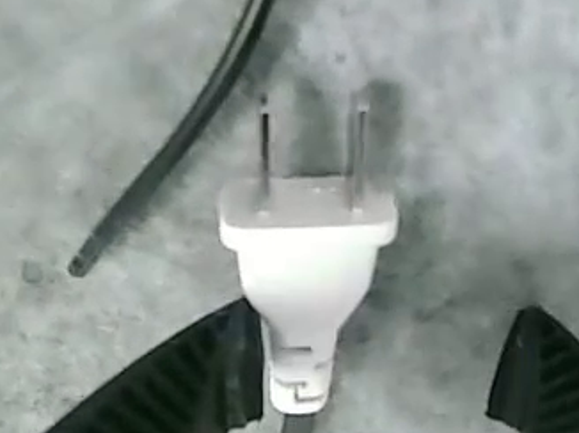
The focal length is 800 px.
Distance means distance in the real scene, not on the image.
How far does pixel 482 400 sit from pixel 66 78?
0.275 ft

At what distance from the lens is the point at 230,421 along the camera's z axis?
11.3 centimetres

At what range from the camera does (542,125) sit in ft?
0.351

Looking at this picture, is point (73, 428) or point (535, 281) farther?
point (535, 281)

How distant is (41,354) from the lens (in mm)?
145

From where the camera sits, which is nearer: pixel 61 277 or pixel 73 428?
pixel 73 428

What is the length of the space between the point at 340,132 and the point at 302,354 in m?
0.034

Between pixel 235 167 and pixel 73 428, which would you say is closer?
pixel 73 428

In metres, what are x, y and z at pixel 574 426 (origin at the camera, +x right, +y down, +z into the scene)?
(0.035, 0.026, 0.097)

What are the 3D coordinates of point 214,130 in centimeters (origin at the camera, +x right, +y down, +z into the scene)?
(-1.1, -1.2, 11.6)

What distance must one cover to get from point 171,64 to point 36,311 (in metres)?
0.054

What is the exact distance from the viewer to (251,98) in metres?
0.112

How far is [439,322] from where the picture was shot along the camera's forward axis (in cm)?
12.7

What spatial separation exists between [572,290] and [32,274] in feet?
0.285

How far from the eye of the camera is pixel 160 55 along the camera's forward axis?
111 millimetres

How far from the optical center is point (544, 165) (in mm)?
110

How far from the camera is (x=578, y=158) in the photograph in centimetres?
10.9

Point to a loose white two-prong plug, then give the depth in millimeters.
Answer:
(308, 238), 104 millimeters
